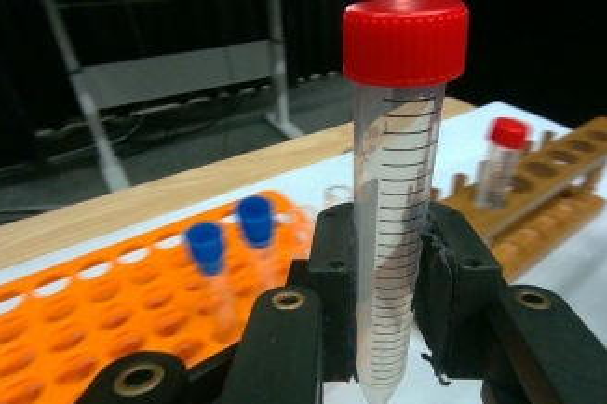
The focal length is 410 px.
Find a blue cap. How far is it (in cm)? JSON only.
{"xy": [203, 235], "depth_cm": 16.8}
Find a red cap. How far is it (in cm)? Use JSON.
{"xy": [404, 34], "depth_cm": 5.9}
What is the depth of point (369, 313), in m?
0.091
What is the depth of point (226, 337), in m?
0.205
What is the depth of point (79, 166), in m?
1.621
